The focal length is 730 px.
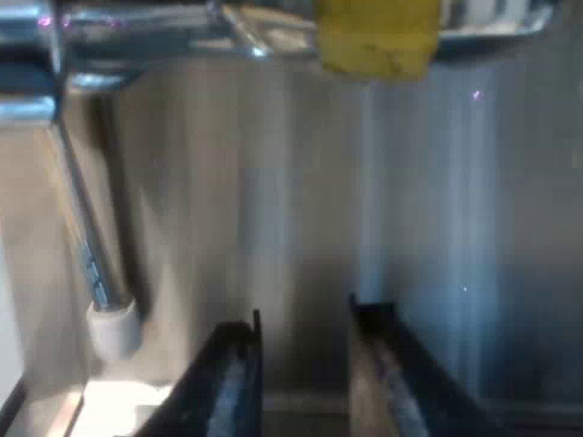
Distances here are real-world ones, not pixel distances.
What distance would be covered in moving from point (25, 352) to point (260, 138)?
0.106 metres

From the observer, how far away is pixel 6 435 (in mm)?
222

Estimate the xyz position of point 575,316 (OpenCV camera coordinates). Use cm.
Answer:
(7.8, 2.7, 20.3)

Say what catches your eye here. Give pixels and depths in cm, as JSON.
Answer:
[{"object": "wand", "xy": [91, 231], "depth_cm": 19.6}]

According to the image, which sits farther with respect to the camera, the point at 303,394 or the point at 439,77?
the point at 303,394

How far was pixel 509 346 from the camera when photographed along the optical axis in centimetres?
20.8

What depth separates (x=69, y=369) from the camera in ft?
0.750

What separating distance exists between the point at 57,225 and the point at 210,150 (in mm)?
52

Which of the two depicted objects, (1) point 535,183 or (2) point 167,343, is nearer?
(1) point 535,183

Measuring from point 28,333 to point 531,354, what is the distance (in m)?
0.149

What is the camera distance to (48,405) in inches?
8.96

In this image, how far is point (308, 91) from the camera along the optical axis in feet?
0.579

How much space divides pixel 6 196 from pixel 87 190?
2.8 centimetres

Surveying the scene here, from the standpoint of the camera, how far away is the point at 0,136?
0.195 meters

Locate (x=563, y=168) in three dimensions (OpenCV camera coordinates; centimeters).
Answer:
(6.8, -1.3, 18.5)

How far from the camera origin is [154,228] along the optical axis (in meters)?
0.198

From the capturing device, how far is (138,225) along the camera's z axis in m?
0.198
